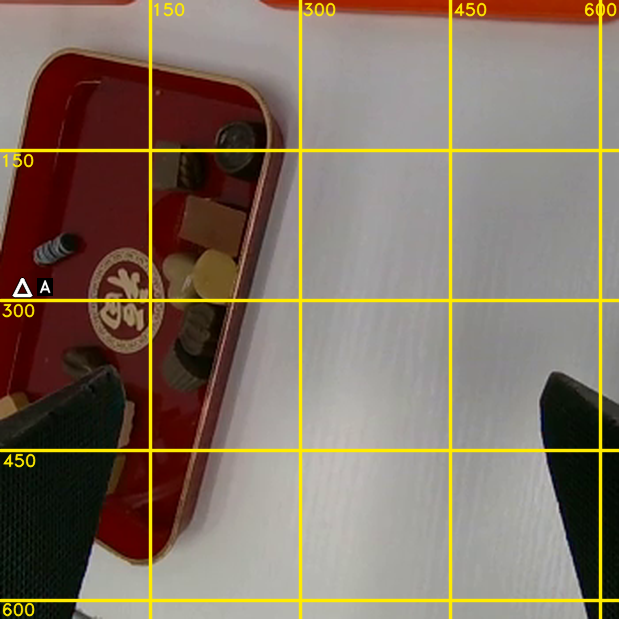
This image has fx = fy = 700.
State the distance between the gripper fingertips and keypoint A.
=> Approximately 310 mm
